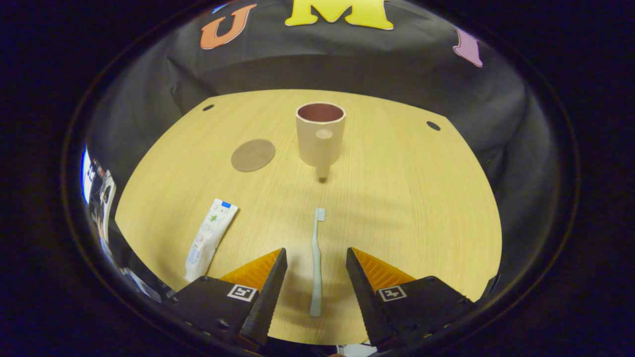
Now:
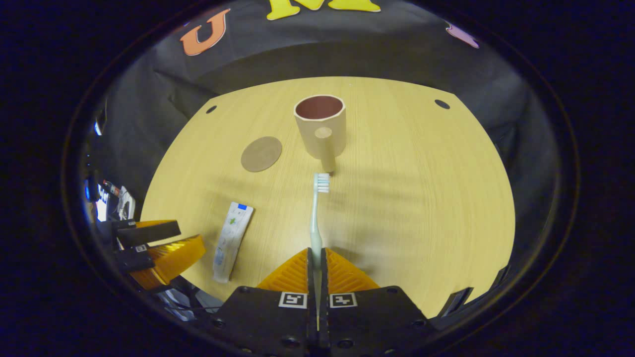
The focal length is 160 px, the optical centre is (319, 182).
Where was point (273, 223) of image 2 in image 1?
[257, 225]
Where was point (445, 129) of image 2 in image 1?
[434, 148]
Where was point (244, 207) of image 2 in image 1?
[228, 205]
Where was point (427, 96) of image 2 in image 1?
[419, 117]
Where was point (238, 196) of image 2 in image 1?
[223, 194]
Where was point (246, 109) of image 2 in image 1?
[243, 111]
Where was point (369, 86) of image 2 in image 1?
[366, 104]
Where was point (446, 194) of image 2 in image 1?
[434, 207]
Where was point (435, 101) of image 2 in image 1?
[427, 122]
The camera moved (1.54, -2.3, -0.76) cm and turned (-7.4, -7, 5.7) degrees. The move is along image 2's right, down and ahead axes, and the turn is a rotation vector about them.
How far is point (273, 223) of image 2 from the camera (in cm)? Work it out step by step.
Match in image 1: (257, 225)
Lens distortion: too large to triangulate
Estimated depth ~ 23.2 cm
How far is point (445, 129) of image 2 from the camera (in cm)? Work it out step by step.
Match in image 1: (434, 148)
Lens distortion: too large to triangulate
Estimated depth ~ 28.3 cm
